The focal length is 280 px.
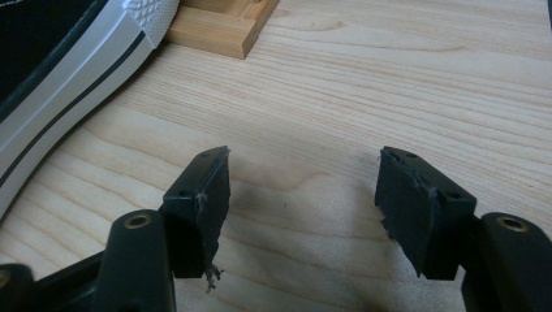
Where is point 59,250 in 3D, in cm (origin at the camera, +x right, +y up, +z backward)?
(-7.9, -3.5, -10.3)

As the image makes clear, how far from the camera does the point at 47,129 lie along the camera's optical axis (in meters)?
0.113

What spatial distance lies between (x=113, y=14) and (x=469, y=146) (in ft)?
0.518

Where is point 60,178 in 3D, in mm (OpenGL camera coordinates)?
(-91, -10, -118)

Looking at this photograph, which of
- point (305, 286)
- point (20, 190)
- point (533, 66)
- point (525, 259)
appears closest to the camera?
point (525, 259)

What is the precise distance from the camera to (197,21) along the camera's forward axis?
0.504 ft

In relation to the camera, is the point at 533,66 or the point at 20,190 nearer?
the point at 20,190

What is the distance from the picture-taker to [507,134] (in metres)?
0.121

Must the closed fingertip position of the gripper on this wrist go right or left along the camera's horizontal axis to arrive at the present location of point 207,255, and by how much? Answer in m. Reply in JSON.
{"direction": "left", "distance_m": 0.026}

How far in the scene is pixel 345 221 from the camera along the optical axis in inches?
4.10

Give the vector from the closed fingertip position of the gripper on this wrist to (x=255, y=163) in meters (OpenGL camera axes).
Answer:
(-0.017, 0.003, -0.006)

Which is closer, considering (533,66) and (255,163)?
(255,163)

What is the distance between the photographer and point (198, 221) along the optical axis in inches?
2.62

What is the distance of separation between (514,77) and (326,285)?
13.6cm

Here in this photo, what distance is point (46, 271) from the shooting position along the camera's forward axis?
99 mm

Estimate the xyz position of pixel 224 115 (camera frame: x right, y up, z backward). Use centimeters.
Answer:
(-2.4, 1.9, -13.2)

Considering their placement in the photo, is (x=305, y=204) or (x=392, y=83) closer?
(x=305, y=204)

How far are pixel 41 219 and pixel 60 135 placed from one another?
1.39 inches

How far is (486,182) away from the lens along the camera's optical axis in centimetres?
11.0

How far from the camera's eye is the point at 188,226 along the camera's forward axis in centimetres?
6.7

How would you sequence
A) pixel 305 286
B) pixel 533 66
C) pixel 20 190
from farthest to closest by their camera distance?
pixel 533 66
pixel 20 190
pixel 305 286

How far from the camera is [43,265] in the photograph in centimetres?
10.0

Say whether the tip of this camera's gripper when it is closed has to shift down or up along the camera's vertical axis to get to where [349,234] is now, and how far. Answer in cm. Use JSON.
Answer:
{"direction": "down", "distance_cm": 2.2}

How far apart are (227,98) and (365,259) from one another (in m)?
0.093

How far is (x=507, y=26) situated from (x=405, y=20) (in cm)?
5.4

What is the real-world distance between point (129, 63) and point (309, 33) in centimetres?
9.5

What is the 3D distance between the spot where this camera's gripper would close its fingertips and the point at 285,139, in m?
0.018
